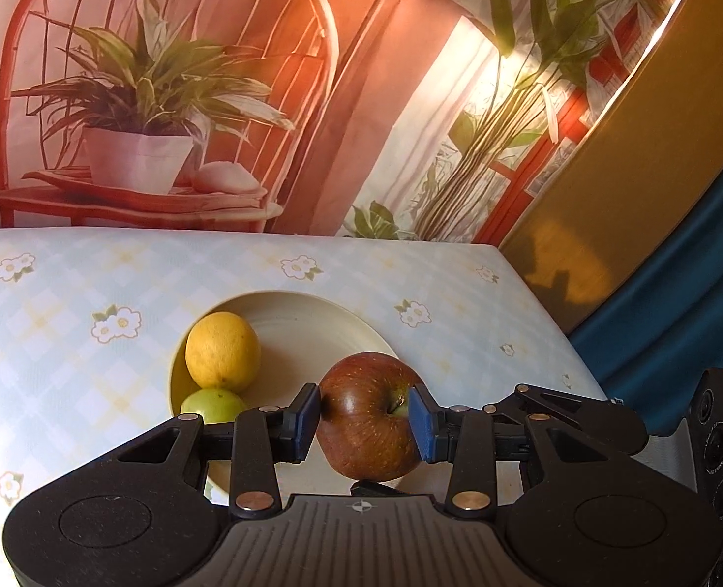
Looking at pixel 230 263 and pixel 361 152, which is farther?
pixel 361 152

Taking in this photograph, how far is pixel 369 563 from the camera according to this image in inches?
1.77

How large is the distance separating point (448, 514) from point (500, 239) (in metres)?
0.721

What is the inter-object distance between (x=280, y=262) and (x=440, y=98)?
295 millimetres

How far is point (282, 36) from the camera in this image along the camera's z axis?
29.3 centimetres

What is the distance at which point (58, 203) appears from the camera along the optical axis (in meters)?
0.320

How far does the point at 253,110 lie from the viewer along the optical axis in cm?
34.8

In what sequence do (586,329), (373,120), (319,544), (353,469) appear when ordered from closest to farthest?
(319,544)
(353,469)
(373,120)
(586,329)

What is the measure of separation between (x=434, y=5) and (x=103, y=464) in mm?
453

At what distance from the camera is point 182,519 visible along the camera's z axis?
5.1cm

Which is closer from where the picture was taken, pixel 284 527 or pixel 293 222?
pixel 284 527

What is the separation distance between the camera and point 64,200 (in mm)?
321

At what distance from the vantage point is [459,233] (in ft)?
2.120

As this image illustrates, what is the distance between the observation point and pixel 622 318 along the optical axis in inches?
25.98

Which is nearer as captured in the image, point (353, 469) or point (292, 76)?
point (353, 469)

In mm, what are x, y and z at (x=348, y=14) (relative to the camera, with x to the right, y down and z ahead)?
(-13, -285, 294)

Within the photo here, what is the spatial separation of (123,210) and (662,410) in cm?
96.1

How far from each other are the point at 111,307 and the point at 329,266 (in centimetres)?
22.0

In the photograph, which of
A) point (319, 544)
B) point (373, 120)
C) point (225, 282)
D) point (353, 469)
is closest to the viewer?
point (319, 544)

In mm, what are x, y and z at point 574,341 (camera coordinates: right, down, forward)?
(518, 114, 782)

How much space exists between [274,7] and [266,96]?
0.336 feet

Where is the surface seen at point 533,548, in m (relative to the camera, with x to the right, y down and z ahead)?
(0.028, 0.042, 0.044)

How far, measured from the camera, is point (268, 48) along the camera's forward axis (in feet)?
0.977
